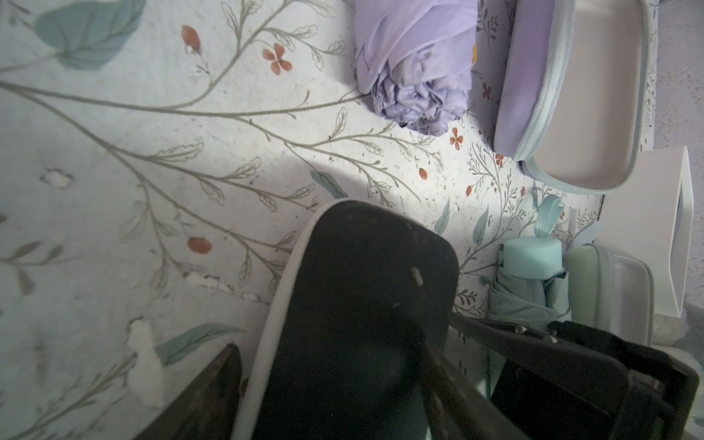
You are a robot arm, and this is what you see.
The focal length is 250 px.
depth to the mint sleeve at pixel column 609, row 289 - 0.21m
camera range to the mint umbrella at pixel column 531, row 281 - 0.18m
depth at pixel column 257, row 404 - 0.07m
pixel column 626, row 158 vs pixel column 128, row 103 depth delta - 0.13m
